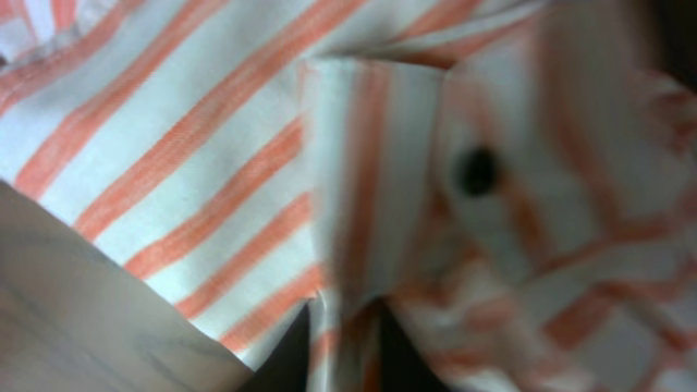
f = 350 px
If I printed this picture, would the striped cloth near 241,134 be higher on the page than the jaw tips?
yes
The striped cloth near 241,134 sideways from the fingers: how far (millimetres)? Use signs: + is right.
-35
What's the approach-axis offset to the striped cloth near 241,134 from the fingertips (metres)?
0.043
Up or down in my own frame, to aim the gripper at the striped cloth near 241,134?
up
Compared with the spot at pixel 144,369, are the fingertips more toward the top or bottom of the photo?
top
